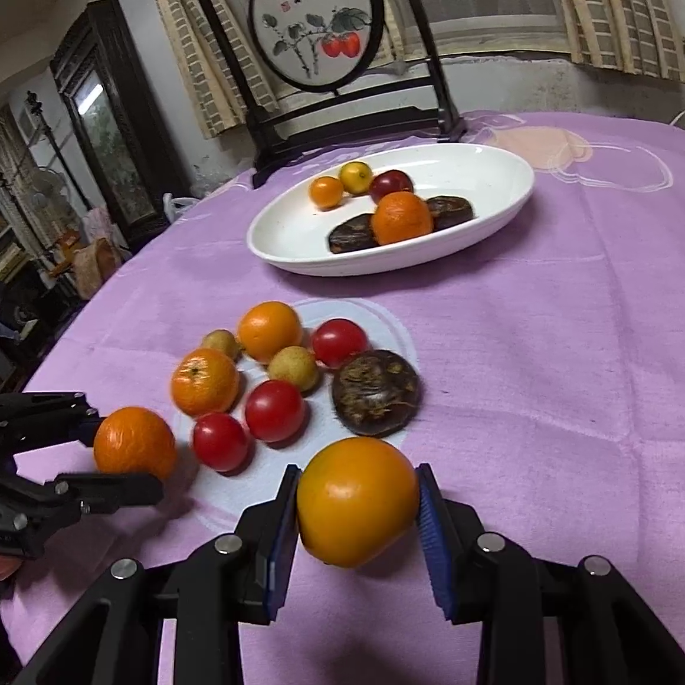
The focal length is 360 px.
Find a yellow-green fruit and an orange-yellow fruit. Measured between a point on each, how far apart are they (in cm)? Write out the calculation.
Yellow-green fruit: pixel (295, 366), depth ≈ 18.3 cm
Orange-yellow fruit: pixel (131, 441), depth ≈ 14.0 cm
Difference in the image plane ≈ 7.9 cm
Depth difference = 18.3 − 14.0 = 4.3 cm
Distance = √(difference in the image plane² + depth difference²) = √(7.9² + 4.3²) = 9.0 cm
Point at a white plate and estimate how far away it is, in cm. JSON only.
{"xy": [288, 233], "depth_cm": 32.6}
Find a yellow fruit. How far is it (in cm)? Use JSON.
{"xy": [357, 491], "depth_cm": 9.3}
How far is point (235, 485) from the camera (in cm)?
16.7
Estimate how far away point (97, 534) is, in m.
0.17
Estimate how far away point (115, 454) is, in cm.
13.6
